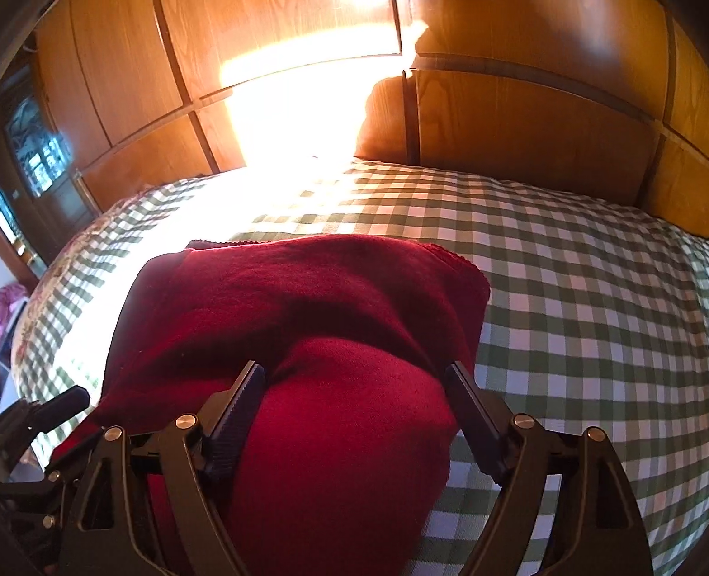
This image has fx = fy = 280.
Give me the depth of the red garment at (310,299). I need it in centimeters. The depth is 11.1 centimeters.
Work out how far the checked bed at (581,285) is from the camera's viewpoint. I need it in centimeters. It's about 19.3 centimeters away.
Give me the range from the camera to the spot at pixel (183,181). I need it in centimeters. The depth is 42.8 centimeters.
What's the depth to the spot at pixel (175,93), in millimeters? Depth: 319 millimeters.
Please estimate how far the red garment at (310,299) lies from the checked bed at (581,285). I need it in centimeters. It comes to 24.3 centimeters.
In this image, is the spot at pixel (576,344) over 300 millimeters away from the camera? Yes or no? No
